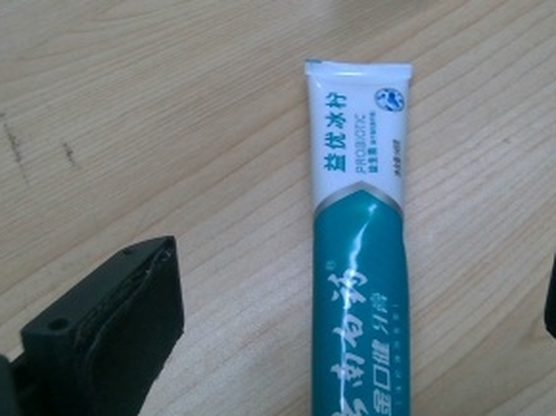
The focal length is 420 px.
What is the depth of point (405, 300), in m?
0.142
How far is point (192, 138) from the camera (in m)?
0.183
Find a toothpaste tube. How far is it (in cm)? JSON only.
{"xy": [359, 91], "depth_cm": 17.3}
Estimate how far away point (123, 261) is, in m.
0.079
